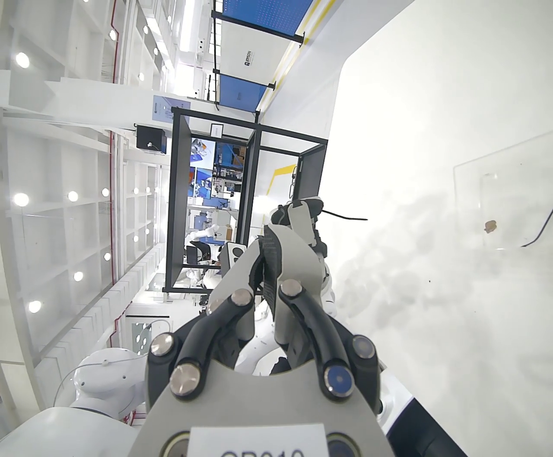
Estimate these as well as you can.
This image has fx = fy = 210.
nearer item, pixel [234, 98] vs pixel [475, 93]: pixel [475, 93]
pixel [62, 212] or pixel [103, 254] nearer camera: pixel [62, 212]
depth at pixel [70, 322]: 3.0 meters
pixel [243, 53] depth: 3.0 meters
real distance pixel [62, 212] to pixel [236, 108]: 3.5 meters
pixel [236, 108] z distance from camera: 4.4 meters
